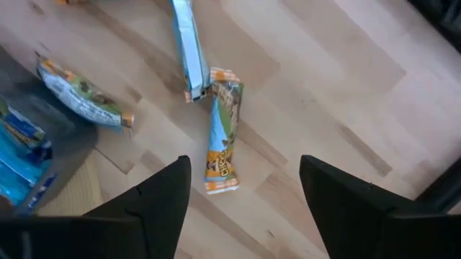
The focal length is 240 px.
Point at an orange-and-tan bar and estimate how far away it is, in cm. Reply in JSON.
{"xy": [222, 129], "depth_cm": 24.7}
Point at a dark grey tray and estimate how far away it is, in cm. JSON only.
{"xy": [78, 141], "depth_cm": 24.3}
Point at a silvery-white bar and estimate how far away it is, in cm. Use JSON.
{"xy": [188, 47], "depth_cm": 23.3}
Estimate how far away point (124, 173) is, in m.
0.283
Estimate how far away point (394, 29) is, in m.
0.253
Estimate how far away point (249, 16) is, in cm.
25.7
